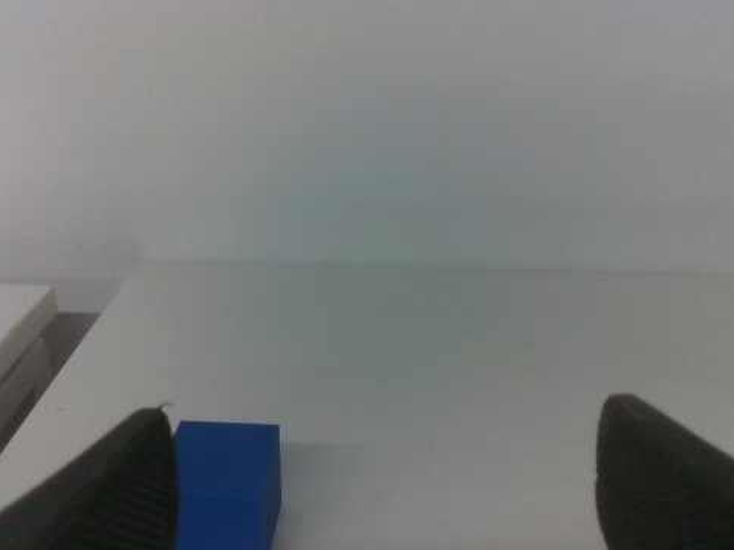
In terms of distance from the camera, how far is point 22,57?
1.851 feet

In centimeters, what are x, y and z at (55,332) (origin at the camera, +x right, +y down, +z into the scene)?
(-27.9, 5.1, 62.2)

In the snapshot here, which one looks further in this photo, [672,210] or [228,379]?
[672,210]

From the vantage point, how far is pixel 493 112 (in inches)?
22.63

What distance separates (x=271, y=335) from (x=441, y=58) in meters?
0.258

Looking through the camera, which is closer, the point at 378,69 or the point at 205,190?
the point at 378,69

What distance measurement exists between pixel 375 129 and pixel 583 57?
0.175m

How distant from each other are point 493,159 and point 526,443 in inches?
10.44

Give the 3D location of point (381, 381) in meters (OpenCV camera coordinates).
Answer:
(0.010, 0.073, 0.475)

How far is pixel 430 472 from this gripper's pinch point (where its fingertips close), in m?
0.288

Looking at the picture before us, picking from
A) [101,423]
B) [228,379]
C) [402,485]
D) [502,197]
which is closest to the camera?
[402,485]

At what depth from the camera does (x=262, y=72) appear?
565 mm

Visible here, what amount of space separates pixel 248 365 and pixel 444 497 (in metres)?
0.176

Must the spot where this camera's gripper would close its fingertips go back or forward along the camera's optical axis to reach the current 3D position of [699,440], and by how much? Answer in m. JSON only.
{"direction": "back", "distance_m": 0.020}

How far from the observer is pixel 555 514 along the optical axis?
1.209ft

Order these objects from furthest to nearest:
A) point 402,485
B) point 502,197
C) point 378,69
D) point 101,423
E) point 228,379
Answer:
point 502,197 > point 378,69 > point 228,379 > point 101,423 > point 402,485

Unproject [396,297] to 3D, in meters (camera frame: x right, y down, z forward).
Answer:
(0.025, 0.019, 0.585)

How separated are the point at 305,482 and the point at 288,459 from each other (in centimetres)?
2.2

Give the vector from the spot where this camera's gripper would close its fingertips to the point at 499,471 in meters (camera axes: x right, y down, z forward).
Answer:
(0.072, 0.081, 0.277)

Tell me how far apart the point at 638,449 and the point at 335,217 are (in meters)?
0.525

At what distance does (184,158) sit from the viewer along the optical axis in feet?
1.960

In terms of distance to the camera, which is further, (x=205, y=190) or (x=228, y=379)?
(x=205, y=190)

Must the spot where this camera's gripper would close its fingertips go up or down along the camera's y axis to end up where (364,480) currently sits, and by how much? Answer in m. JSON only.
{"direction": "down", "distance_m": 0.084}

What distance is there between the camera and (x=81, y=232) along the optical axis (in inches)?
24.80

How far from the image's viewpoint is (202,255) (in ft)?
2.091

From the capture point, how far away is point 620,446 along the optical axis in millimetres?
109

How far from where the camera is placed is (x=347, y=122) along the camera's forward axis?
0.581 m
